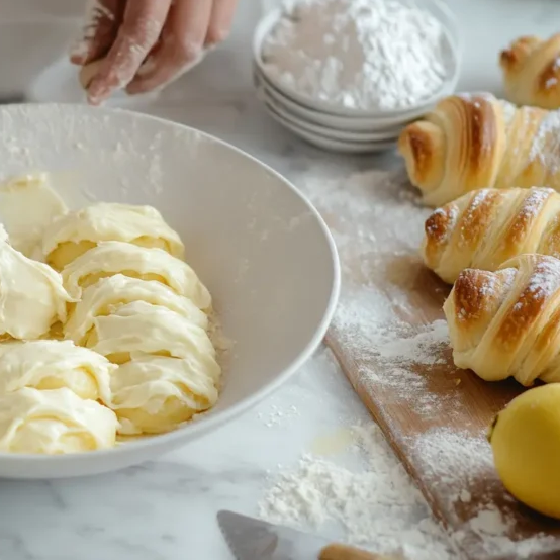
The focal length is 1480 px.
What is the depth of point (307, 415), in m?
0.79
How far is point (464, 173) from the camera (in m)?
0.92
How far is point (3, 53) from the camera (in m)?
1.02
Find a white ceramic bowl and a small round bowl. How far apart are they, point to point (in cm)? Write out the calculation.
White ceramic bowl: pixel (108, 166), depth ~ 90.4 cm
Small round bowl: pixel (329, 118), depth ~ 98.0 cm
Offset across the image ~ 15.3 cm
Depth offset = 98.0 - 90.4 = 7.6 cm
Straight-line distance = sqrt(offset across the image**2 + depth offset**2) = sqrt(15.3**2 + 7.6**2) = 17.1 cm
